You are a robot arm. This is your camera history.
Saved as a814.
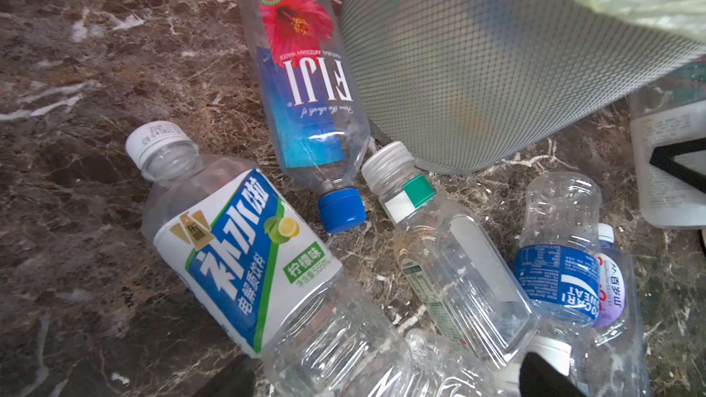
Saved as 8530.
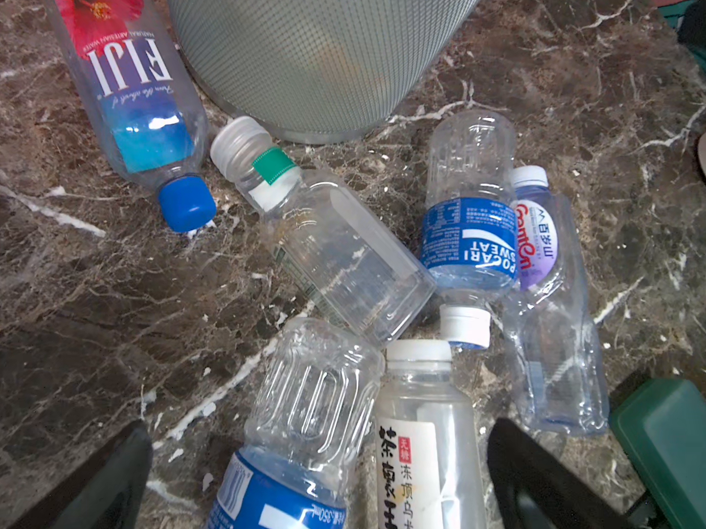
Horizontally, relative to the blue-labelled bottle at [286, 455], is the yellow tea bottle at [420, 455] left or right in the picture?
Right

